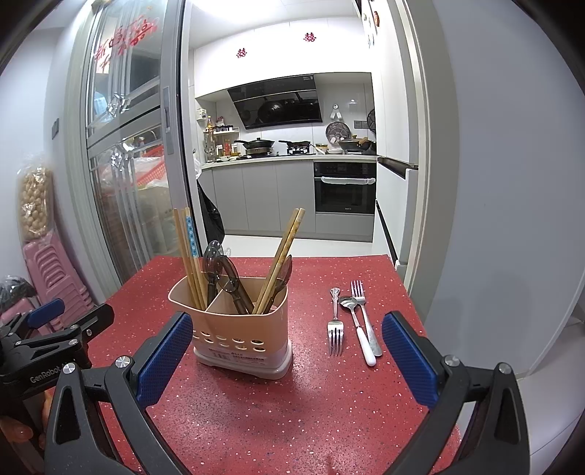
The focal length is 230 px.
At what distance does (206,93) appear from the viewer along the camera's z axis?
73.68 inches

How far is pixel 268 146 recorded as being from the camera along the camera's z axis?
2.087m

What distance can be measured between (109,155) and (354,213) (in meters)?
1.827

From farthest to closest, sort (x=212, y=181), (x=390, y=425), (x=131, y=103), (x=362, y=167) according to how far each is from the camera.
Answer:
1. (x=212, y=181)
2. (x=362, y=167)
3. (x=131, y=103)
4. (x=390, y=425)

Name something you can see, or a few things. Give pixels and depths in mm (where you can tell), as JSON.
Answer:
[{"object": "beige utensil holder", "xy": [238, 340], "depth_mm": 259}, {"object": "white-handled spoon", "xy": [357, 329], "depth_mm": 357}, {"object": "grey wall", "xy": [494, 219]}, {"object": "red speckled table", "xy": [314, 402], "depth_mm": 248}]

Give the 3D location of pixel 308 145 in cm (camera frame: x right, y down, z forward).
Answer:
(21.3, -100.5, 201.2)

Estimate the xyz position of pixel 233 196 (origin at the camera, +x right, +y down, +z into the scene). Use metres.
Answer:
(-0.526, -0.538, 2.172)

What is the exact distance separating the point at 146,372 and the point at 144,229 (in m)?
0.901

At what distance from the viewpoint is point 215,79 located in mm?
1776

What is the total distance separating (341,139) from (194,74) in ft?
5.971

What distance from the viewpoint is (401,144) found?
21.26 inches

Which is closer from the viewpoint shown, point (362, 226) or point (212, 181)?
point (362, 226)

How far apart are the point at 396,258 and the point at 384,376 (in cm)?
45.4

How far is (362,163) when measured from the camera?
170.5 centimetres

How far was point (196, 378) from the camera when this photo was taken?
0.285 m

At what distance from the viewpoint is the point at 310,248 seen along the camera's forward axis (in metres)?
1.970

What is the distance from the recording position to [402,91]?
0.426 metres

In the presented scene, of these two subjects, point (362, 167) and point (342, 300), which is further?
point (362, 167)
